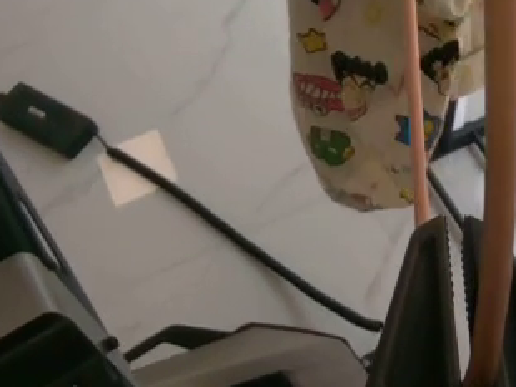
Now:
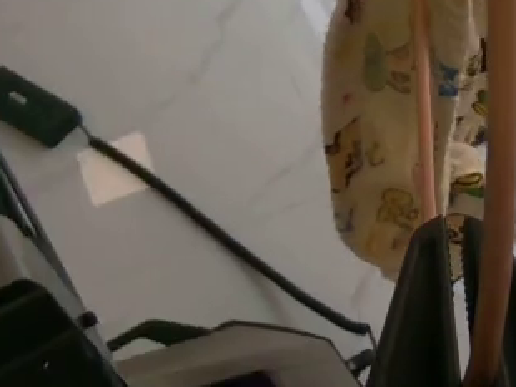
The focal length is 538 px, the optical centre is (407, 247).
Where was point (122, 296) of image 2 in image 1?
[143, 300]
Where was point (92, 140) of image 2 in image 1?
[109, 150]
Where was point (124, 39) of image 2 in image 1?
[134, 48]
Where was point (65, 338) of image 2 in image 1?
[90, 364]
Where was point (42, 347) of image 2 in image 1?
[69, 373]
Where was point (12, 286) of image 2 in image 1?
[39, 319]
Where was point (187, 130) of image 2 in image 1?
[199, 135]
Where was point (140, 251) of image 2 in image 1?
[161, 256]
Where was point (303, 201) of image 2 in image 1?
[315, 201]
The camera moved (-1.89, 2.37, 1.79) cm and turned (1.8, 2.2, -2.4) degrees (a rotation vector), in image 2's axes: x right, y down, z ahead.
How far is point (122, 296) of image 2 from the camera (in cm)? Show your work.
Match in image 1: (143, 300)
Lens distortion: small
Corrected for the turn = (143, 300) rotated by (-1.8, -2.2, 2.4) degrees = (114, 307)
Parallax in y = 307 - 296 = 11 px
Pixels from centre = 307 - 247 = 60 px
Depth = (focal length × move down - pixels from centre × move ahead) / parallax = (538 × 2.37 - 60 × 1.79) / 11 = (1275.06 - 107.4) / 11 = 1167.66 / 11 = 106.2 cm
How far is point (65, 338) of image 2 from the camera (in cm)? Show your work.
Match in image 1: (90, 364)
Lens distortion: small
Corrected for the turn = (90, 364) rotated by (-1.8, -2.2, 2.4) degrees = (54, 371)
Parallax in y = 371 - 338 = 33 px
Pixels from centre = 371 - 247 = 124 px
Depth = (focal length × move down - pixels from centre × move ahead) / parallax = (538 × 2.37 - 124 × 1.79) / 33 = (1275.06 - 221.96) / 33 = 1053.1 / 33 = 31.9 cm
